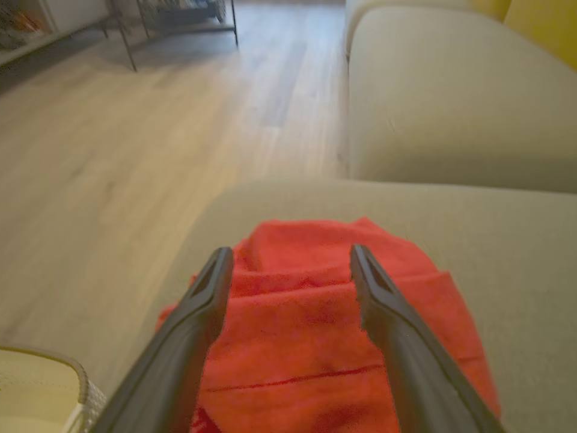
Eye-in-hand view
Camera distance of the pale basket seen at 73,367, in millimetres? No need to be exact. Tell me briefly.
It's about 420 mm away.
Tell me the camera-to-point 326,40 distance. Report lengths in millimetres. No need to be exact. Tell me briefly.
Roughly 2130 mm.
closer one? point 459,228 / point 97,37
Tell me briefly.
Point 459,228 sits closer.
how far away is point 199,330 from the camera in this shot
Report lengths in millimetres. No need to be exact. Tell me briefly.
I'd say 73 mm.
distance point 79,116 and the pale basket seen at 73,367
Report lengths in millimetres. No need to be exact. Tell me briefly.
Approximately 1289 mm.
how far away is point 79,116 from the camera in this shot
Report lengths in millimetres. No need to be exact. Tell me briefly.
Point 79,116 sits about 1323 mm away.
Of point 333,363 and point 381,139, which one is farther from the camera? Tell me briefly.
Point 381,139 is further.
